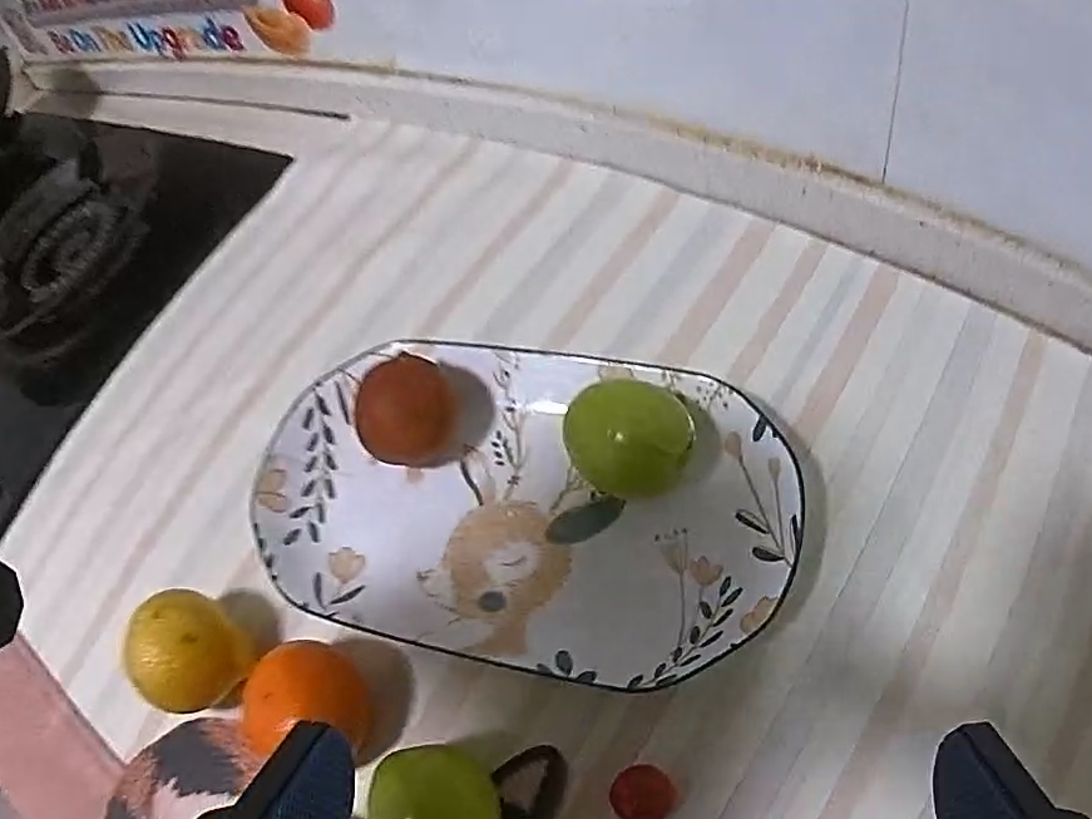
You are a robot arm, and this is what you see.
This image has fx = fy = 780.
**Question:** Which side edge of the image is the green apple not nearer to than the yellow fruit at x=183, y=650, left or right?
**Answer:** left

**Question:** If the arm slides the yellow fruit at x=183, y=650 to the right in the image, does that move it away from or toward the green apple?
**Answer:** toward

